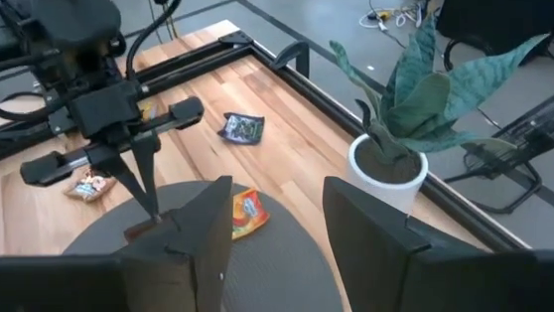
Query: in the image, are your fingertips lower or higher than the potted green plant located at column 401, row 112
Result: lower
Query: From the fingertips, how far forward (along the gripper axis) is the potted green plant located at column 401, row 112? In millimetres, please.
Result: 223
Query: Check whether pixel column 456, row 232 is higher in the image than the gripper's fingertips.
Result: no
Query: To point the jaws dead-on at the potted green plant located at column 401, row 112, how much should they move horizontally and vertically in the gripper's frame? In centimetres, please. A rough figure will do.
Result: 14 right, then 4 down
